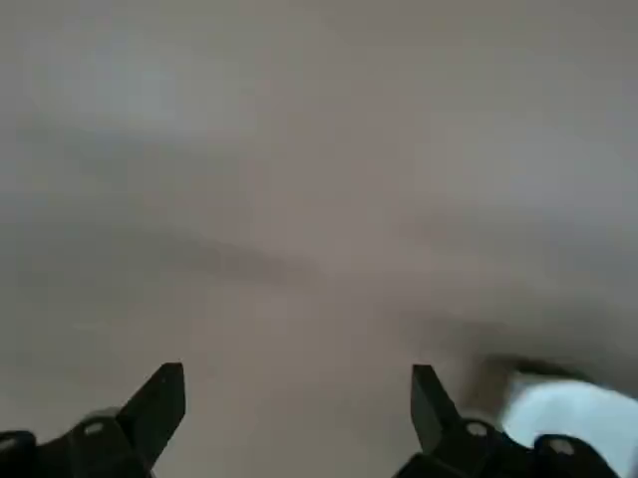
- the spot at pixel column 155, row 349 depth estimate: 0.351 m
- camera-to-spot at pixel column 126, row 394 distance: 0.363 m
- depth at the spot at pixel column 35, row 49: 0.308 m
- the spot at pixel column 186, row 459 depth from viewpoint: 0.370 m
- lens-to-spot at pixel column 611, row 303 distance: 0.309 m
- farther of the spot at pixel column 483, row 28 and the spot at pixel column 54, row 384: the spot at pixel column 54, row 384
